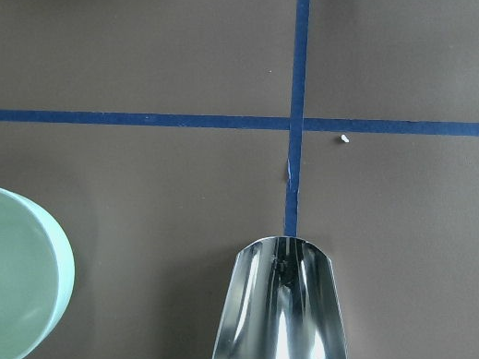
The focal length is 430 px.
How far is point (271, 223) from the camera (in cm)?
34.0
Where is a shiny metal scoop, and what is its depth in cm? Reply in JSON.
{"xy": [279, 355], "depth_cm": 30.9}
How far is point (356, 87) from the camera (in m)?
0.34
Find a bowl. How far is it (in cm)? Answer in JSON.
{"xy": [20, 256], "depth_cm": 35.5}
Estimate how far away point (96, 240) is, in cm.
35.6
